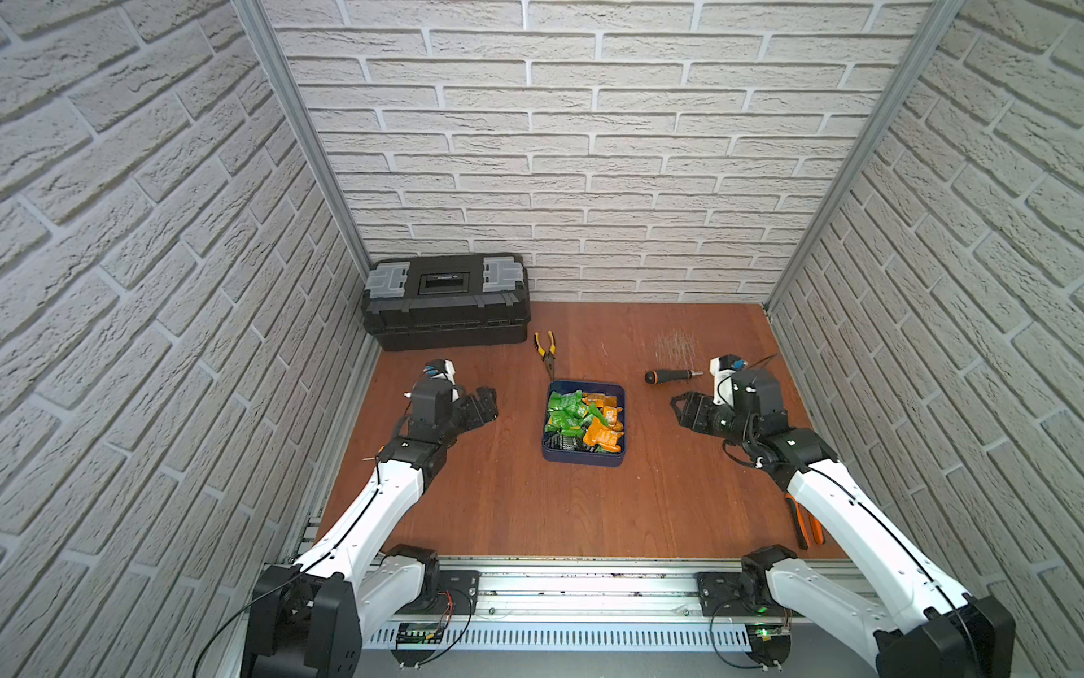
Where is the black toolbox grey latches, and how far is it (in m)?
(452, 301), 0.996 m
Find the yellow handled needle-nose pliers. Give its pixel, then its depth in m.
(549, 357), 1.092 m
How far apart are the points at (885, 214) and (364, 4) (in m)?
1.074
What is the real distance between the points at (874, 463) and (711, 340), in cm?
45.8
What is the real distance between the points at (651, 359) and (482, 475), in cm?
53.1
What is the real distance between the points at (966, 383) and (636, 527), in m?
0.619
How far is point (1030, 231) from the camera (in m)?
0.576
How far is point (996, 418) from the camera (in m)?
0.625
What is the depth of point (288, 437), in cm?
84.4
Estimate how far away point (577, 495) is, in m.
0.875
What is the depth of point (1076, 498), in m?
0.529
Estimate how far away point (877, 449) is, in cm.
86.2
